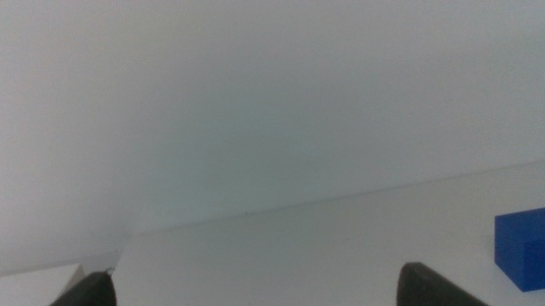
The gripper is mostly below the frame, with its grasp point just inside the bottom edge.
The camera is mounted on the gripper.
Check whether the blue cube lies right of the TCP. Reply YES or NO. YES
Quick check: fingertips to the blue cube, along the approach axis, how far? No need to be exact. roughly 10 in
